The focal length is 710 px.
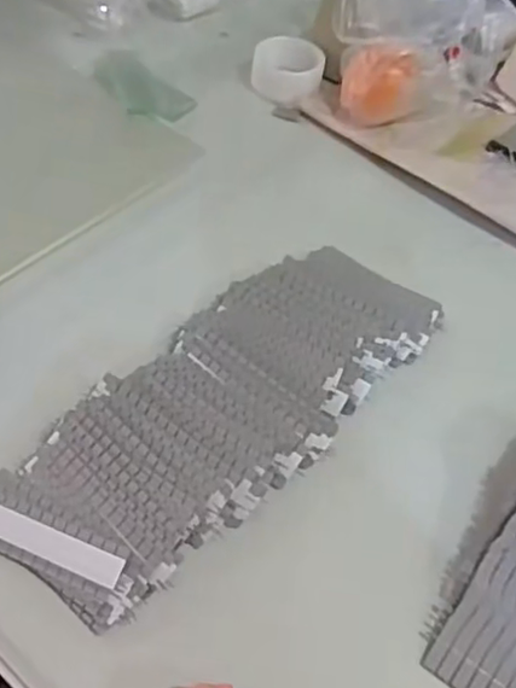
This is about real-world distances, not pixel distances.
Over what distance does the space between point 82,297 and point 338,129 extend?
0.405 metres

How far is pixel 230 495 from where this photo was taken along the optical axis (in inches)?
21.41

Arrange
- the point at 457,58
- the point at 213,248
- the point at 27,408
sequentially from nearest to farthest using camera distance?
the point at 27,408
the point at 213,248
the point at 457,58

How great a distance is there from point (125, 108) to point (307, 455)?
0.511m

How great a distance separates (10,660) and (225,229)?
1.526ft

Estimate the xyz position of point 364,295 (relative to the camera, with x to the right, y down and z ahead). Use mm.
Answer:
(99, -47, 692)

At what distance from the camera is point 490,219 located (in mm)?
802

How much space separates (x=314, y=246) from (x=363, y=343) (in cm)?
14.6

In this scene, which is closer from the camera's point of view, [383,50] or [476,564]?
[476,564]

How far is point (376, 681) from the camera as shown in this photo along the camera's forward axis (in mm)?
570

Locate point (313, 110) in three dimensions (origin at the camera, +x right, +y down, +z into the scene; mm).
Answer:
(66, -290, 899)

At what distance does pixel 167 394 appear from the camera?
1.926ft

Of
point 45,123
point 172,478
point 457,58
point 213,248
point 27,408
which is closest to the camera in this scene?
point 172,478

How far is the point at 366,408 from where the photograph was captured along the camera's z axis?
63.2cm

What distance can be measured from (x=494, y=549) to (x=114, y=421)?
303mm

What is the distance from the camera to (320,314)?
0.664 metres

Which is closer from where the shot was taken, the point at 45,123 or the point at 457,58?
the point at 45,123

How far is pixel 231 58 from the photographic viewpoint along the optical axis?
0.972 meters

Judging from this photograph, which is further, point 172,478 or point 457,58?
point 457,58

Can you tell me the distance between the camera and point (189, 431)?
0.567 meters

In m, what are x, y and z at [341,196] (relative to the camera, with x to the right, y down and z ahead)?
(0.091, -0.167, 0.818)

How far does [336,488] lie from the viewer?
0.615 m

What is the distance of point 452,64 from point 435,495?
0.577m
